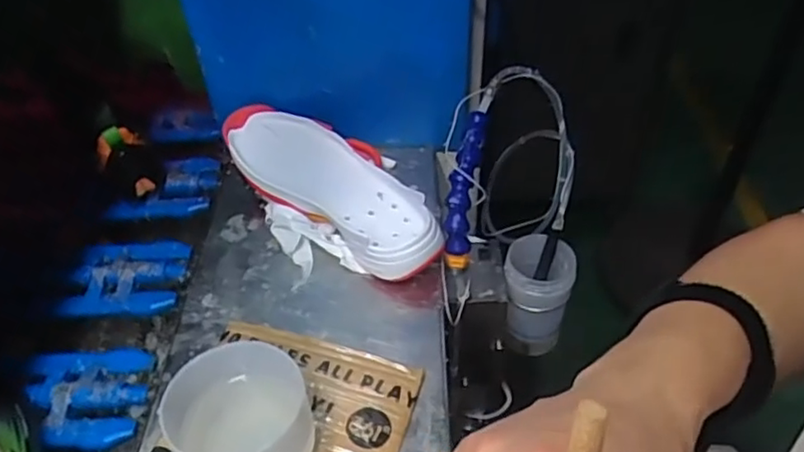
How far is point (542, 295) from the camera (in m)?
0.66
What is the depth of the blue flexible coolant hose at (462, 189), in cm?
58.9
